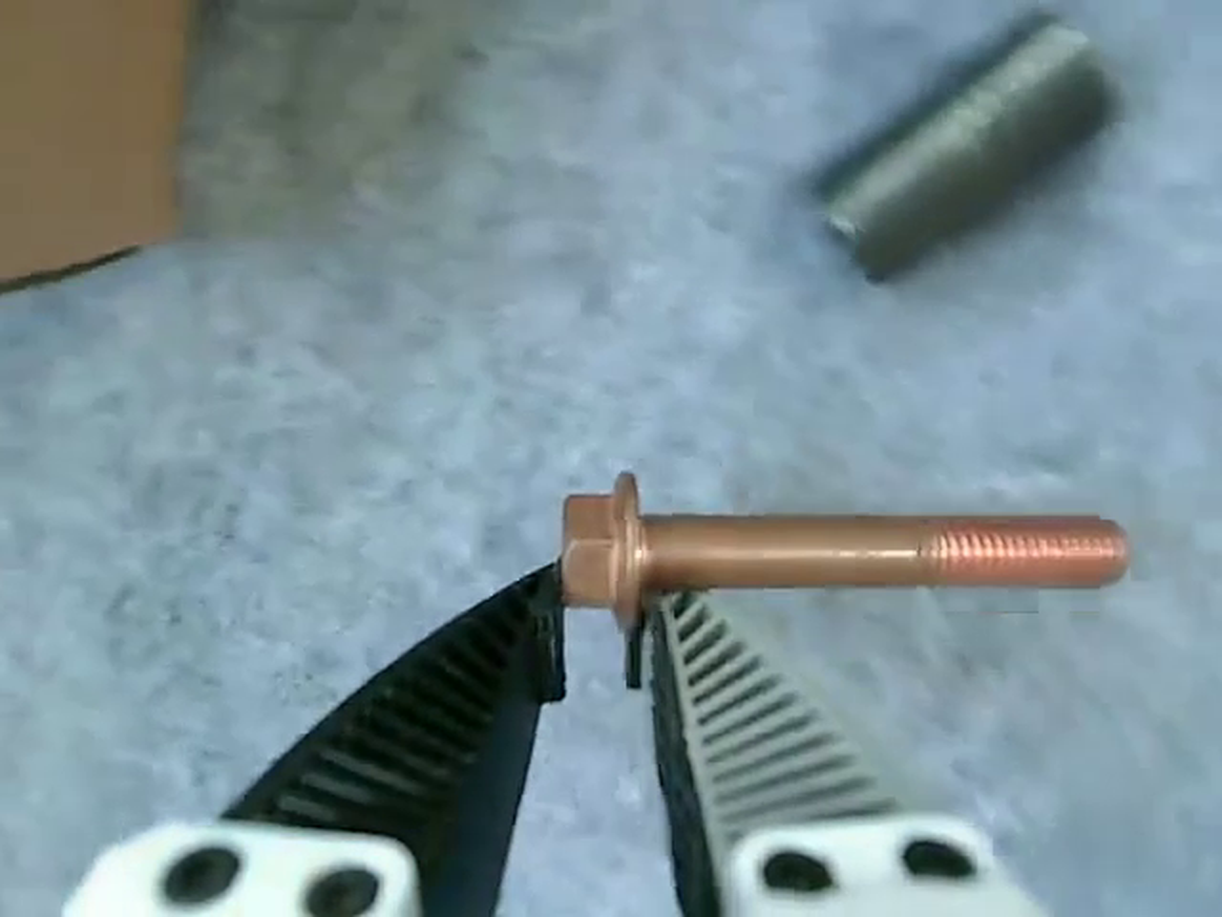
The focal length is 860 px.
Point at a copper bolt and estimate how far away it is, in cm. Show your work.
Location: (841, 554)
Edges: (564, 550), (1127, 550)
Apparent span = 1127 − 564 = 563 px
Real span ≈ 7.2 cm
Distance = focal length × real span / apparent span = 860 × 7.2 / 563 = 11.0 cm
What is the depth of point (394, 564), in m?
0.14
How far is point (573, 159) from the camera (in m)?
0.12
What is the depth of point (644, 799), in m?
0.16
